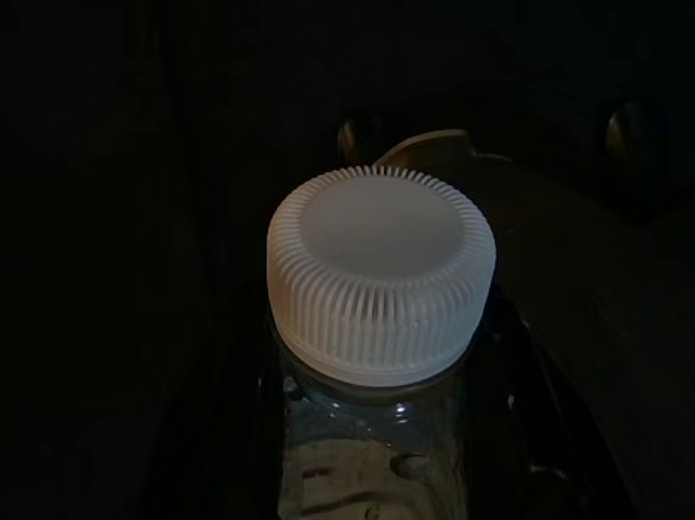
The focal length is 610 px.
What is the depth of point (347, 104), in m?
0.615
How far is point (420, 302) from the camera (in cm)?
7.1
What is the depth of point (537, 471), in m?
0.069
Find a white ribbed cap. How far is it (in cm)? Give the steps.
Location: (381, 254)
Edges: (267, 277), (491, 277)
Apparent size = 491 - 267 = 224 px
Real size ≈ 2.8 cm
Depth = focal length × real size / apparent size = 610 × 2.8 / 224 = 7.6 cm
